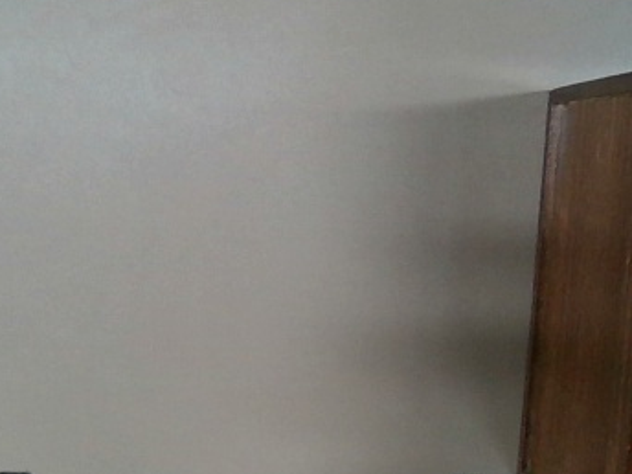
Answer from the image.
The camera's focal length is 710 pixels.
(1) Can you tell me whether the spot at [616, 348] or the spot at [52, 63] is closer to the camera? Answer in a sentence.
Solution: The spot at [616, 348] is nearer.
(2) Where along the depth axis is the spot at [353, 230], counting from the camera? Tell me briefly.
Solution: About 61.8 cm.
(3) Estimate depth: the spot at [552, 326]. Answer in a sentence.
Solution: I'd say 57.0 cm.
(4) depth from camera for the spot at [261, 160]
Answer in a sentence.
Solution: I'd estimate 61.1 cm.
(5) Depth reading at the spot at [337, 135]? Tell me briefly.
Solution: Roughly 60.7 cm from the viewpoint.
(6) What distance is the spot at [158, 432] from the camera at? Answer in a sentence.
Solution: That's 64.6 cm.
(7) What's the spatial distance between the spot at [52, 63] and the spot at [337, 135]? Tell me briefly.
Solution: Looks like 25.2 cm.
